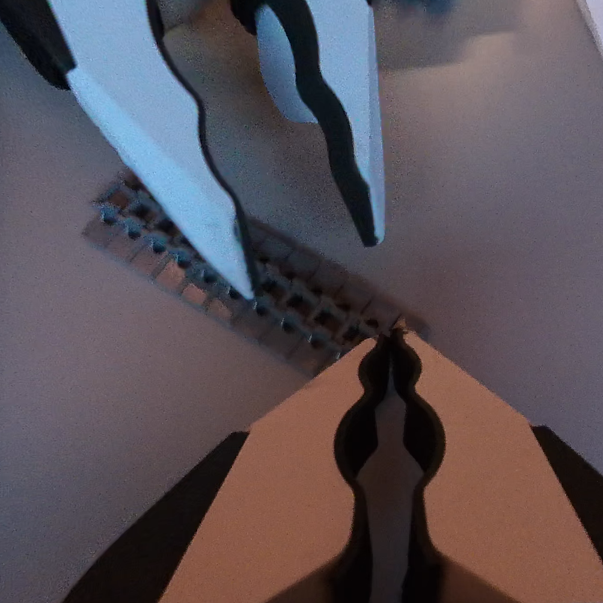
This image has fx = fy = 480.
More than 40 centimeters between the camera and point (220, 292)?
Answer: No.
how far is point (220, 292) from point (384, 122) in real life
A rough figure will do.
Answer: 10 centimeters.
Which one is more in the foreground, point (547, 285) or point (48, 117)?
Answer: Point (547, 285).
how far is point (48, 117) from point (137, 336) in real life
A rough figure will do.
Answer: 12 centimeters.
Estimate how far point (89, 359) lies from point (392, 86) in the physical scene. A rough figure will do.
Answer: 17 centimeters.
How far back from the lens is point (89, 359)? A rough figure will do.
Answer: 19 centimeters.
Out of point (137, 336) and point (392, 86), which is closer in?
Answer: Point (137, 336).
